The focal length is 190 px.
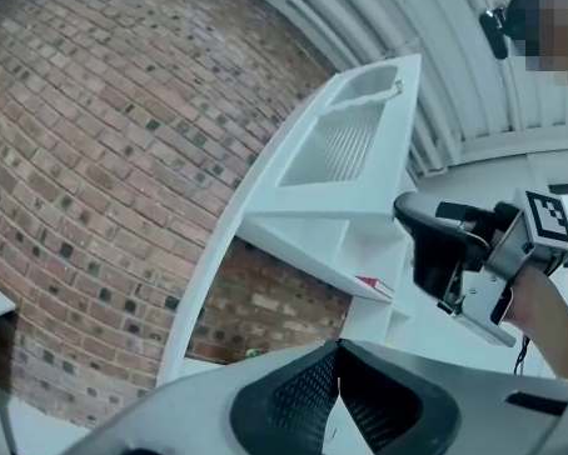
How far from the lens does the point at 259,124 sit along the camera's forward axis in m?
0.77

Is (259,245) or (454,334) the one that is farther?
(454,334)

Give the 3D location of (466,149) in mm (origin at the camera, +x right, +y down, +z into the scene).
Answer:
(1519, -749, 1121)

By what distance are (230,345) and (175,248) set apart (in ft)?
1.29

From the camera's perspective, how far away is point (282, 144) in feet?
1.46

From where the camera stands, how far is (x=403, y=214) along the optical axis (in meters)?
0.18

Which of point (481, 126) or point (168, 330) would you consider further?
point (481, 126)

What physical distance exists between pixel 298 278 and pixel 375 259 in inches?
15.49

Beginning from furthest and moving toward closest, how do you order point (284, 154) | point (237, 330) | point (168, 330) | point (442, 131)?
point (442, 131), point (237, 330), point (168, 330), point (284, 154)

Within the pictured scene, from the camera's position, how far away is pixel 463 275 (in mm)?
119

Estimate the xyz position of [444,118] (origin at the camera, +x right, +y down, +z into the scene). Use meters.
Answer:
(1.023, -0.789, 0.901)

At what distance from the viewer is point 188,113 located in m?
0.63

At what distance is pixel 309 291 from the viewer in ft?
2.68

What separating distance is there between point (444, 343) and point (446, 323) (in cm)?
13.0

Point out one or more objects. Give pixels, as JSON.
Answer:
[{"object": "door", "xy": [344, 141]}]

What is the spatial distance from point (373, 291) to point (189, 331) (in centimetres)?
57.4

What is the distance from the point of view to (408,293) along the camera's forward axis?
842mm

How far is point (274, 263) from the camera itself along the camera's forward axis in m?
0.75
